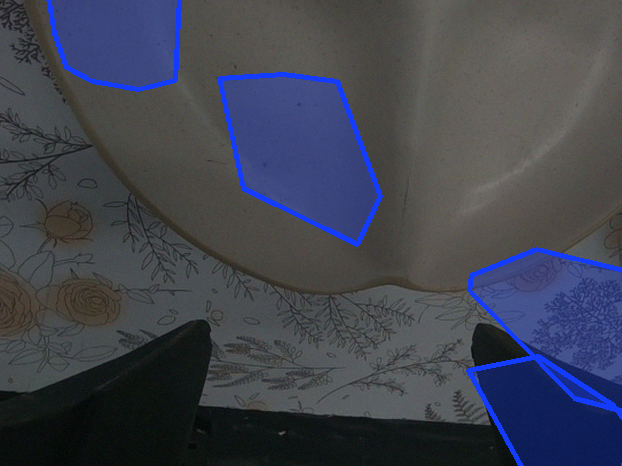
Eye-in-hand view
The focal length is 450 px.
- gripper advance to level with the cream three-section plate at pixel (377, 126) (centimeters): 5
